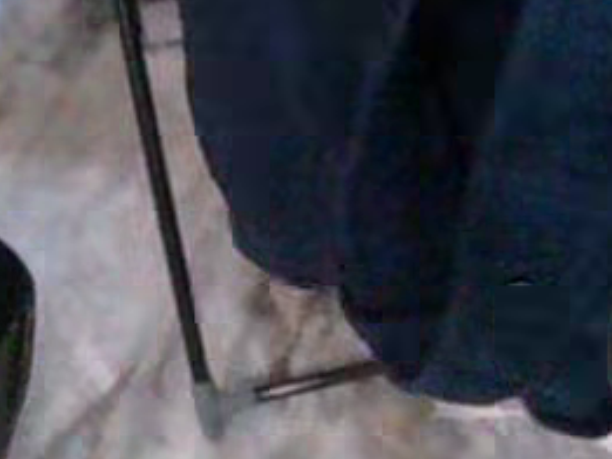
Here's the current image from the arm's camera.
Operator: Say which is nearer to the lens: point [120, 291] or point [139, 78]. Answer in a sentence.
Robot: In this photo, of point [120, 291] and point [139, 78], the one closer to the camera is point [139, 78].
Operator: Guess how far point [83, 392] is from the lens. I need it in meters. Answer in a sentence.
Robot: The depth of point [83, 392] is 0.954 meters.
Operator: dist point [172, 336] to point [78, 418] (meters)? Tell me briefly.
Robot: Straight-line distance, point [172, 336] to point [78, 418]: 0.131 meters.
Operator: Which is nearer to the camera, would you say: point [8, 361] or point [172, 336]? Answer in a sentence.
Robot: Looking at point [8, 361] and point [172, 336], the camera sits closer to point [8, 361].
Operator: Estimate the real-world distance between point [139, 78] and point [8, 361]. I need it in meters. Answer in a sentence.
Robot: The real-world distance between point [139, 78] and point [8, 361] is approximately 0.684 meters.
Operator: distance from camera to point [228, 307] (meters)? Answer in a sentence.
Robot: Relative to the camera, point [228, 307] sits at a depth of 1.029 meters.
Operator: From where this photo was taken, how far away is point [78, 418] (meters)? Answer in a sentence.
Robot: Seen from the camera, point [78, 418] lies at a depth of 0.934 meters.
